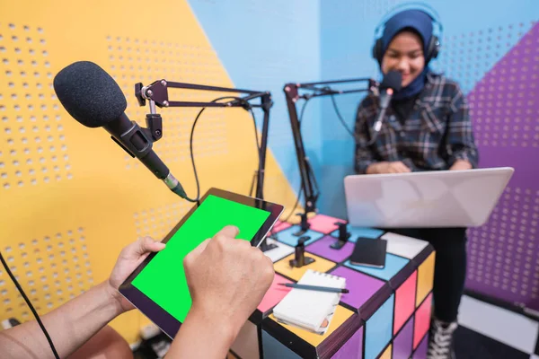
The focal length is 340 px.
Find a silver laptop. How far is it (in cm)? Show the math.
Location: (425, 197)
Opposite edges: (346, 203), (502, 190)
Apparent size = √((502 - 346)² + (203 - 190)²) = 157 px
Real size ≈ 30.9 cm
Depth = focal length · real size / apparent size = 340 · 30.9 / 157 = 66.9 cm
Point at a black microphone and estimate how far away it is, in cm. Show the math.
Location: (108, 115)
Opposite edges: (65, 68), (187, 197)
Apparent size = √((187 - 65)² + (197 - 68)²) = 178 px
Real size ≈ 21.7 cm
Depth = focal length · real size / apparent size = 340 · 21.7 / 178 = 41.4 cm
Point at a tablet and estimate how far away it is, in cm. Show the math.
Location: (181, 240)
Opposite edges: (136, 307), (251, 197)
Apparent size = √((251 - 136)² + (307 - 197)²) = 159 px
Real size ≈ 23.7 cm
Depth = focal length · real size / apparent size = 340 · 23.7 / 159 = 50.7 cm
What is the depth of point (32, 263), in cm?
61.9
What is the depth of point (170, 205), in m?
0.790
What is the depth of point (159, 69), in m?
0.726
